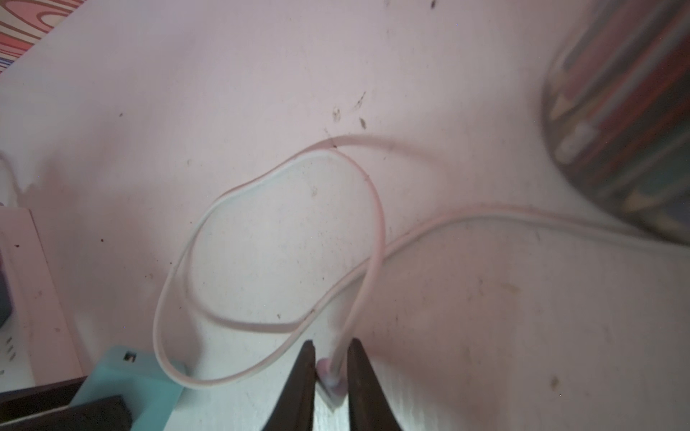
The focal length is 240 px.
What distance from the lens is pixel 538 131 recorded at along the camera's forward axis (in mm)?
84

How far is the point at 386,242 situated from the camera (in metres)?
0.103

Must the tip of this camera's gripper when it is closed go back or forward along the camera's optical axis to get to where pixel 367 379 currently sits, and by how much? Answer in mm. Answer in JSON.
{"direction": "back", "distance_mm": 23}

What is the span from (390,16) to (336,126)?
52 mm

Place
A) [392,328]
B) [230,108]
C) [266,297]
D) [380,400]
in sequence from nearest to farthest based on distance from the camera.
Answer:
1. [380,400]
2. [392,328]
3. [266,297]
4. [230,108]

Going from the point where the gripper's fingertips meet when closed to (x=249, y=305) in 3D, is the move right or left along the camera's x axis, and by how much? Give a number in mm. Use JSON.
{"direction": "left", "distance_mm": 45}

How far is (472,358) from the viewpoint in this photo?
3.46 inches

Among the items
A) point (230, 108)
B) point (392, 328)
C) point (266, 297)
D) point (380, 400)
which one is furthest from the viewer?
point (230, 108)

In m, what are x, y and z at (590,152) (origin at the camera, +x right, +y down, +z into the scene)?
(0.071, -0.016, 0.067)

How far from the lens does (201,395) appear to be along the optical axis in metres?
0.135

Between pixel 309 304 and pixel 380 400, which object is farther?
pixel 309 304

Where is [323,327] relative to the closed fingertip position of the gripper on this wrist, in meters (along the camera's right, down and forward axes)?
(-0.005, -0.003, 0.015)

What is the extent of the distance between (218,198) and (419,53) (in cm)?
12.4

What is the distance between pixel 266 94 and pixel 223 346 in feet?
0.431

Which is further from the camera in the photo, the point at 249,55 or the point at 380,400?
the point at 249,55

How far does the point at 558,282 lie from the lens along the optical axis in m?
0.080

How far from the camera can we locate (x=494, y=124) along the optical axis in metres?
0.090

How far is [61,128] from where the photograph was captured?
0.229 m

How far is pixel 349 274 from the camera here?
0.353ft

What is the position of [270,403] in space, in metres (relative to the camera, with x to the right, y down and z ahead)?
(-0.031, 0.086, 0.118)

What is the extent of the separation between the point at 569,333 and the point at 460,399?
42 mm

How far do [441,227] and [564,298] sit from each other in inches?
1.67

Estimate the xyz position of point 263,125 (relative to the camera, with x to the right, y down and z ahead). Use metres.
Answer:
(-0.038, -0.046, 0.133)

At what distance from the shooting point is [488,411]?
8.5 cm

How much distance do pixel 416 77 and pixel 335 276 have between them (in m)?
0.088

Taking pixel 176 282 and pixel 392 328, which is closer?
pixel 392 328

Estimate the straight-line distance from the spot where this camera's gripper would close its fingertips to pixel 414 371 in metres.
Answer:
0.032
